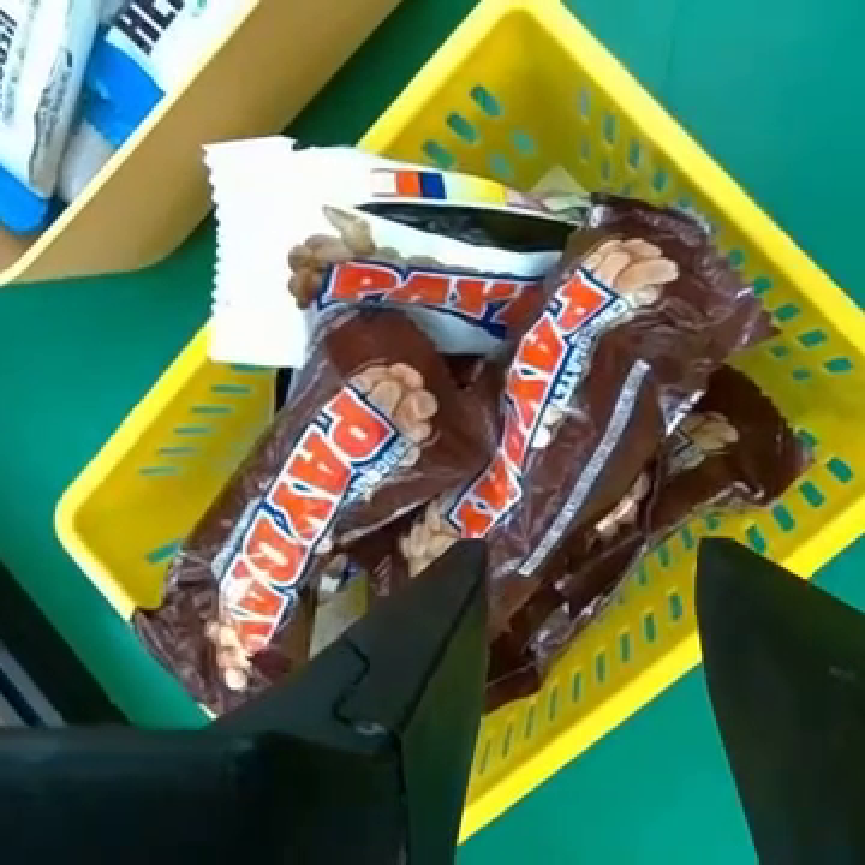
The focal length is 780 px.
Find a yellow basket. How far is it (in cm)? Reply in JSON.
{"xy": [520, 106], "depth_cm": 16.5}
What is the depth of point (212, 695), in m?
0.166
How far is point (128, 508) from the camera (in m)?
0.184
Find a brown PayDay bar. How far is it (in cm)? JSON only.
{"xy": [371, 443], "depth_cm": 14.4}
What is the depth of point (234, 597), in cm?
15.2
